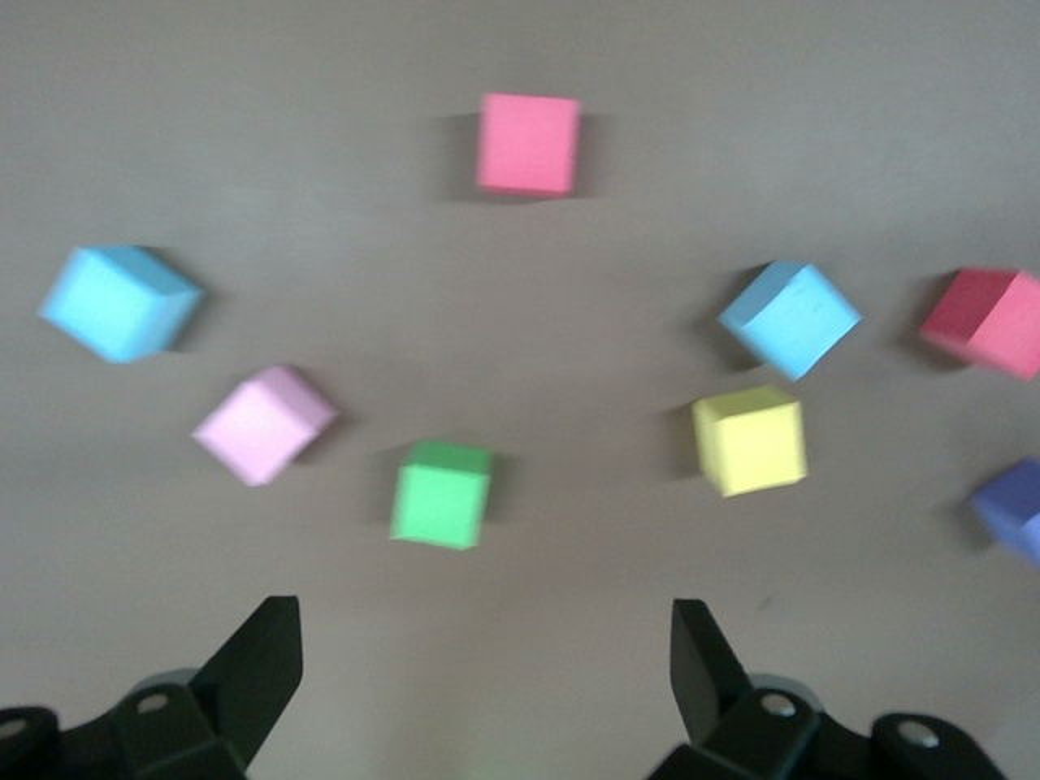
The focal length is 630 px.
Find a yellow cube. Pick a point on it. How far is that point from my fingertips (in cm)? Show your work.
Where the fingertips would meet: at (485, 635), depth ≈ 16.4 cm
Yellow cube: at (749, 429), depth ≈ 47.4 cm
Forward = object depth - fingertip depth = 47.4 - 16.4 = 31.0 cm
Right of the fingertips ≈ 18.0 cm
Down from the fingertips ≈ -3.7 cm
Straight-line distance = √(forward² + right² + down²) = √(31.0² + 18.0² + (-3.7)²) = 36.0 cm
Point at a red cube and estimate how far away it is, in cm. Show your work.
Pixel: (528, 134)
Edge pixels: (524, 193), (532, 96)
Span in pixels = √((532 - 524)² + (193 - 96)²) = 97 px
True span ≈ 6.2 cm
Distance = focal length · true span / span in pixels = 630 · 6.2 / 97 = 40.3 cm
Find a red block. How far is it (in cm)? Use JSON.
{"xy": [983, 320], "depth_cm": 45.1}
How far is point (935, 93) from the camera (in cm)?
47.3
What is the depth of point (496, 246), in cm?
49.5
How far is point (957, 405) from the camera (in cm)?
53.7
